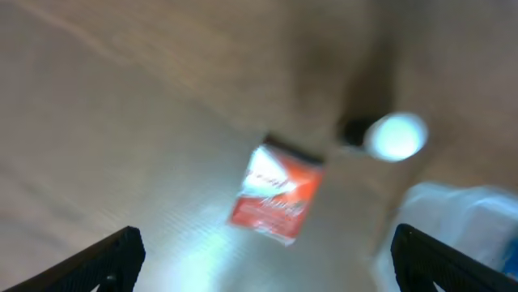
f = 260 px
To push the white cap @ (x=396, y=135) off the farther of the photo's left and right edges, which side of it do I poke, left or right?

Right.

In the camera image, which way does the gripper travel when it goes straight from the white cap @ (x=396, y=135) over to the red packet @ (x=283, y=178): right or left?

Left.

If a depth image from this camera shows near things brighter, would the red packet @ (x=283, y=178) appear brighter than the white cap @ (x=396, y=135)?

No.

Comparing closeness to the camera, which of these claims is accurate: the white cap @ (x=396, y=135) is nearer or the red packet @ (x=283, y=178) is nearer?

The white cap is nearer.

